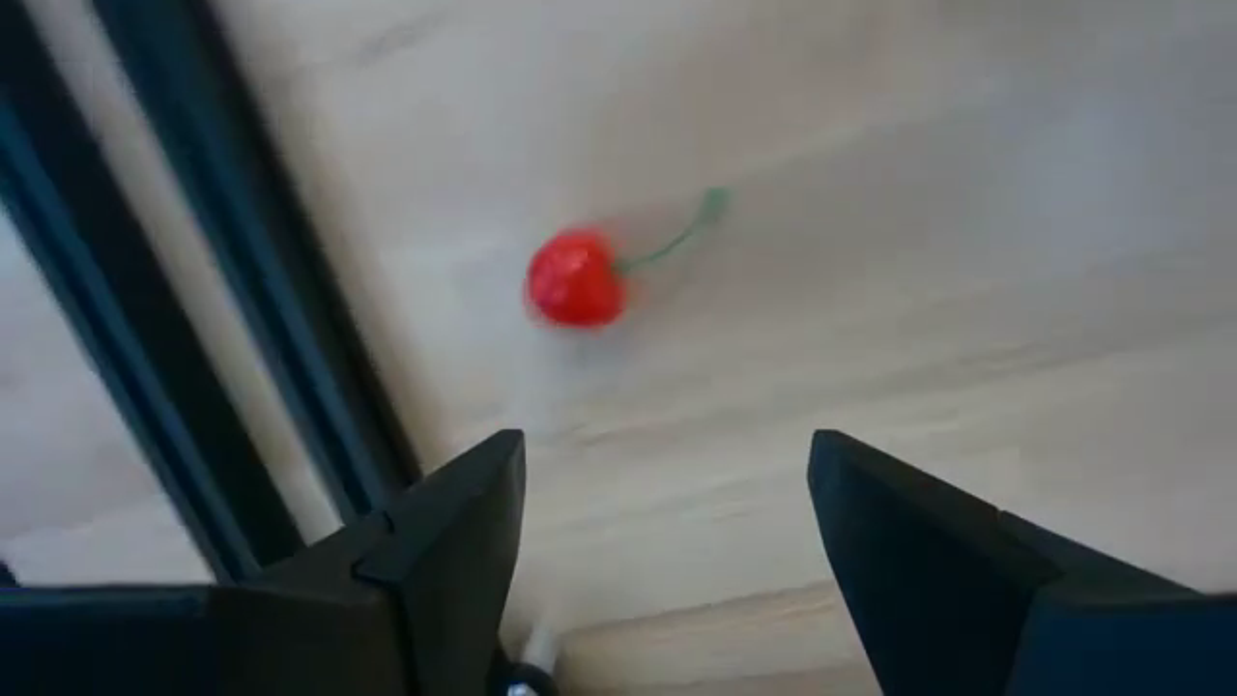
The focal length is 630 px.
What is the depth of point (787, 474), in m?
0.183
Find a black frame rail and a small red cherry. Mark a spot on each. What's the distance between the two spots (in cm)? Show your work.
Black frame rail: pixel (287, 310), depth ~ 17.8 cm
Small red cherry: pixel (576, 281), depth ~ 16.4 cm
Gap in the image plane ~ 8.4 cm
Depth gap = 17.8 - 16.4 = 1.4 cm
Total distance = sqrt(gap in the image plane**2 + depth gap**2) = sqrt(8.4**2 + 1.4**2) = 8.5 cm
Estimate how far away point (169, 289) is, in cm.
19.1
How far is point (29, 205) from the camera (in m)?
0.179
